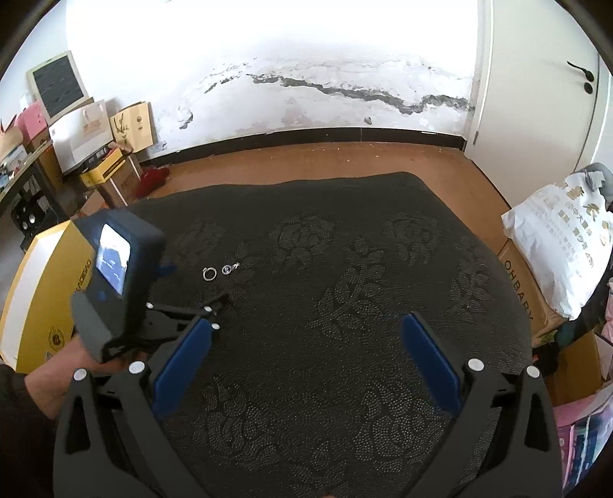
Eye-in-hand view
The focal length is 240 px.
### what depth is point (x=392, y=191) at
15.1 inches

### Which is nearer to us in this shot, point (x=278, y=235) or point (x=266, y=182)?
point (x=278, y=235)

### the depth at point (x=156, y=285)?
11.4 inches

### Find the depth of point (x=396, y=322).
9.4 inches

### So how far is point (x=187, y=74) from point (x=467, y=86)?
71.5 inches

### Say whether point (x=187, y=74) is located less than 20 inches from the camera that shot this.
no

